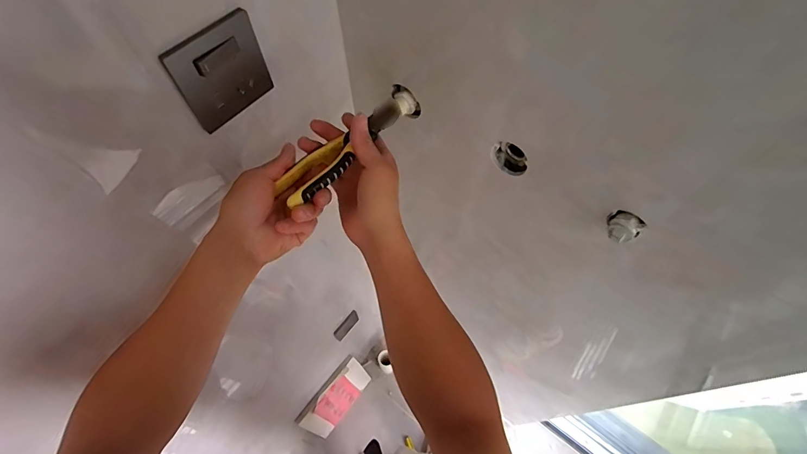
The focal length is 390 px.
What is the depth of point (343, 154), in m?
0.434
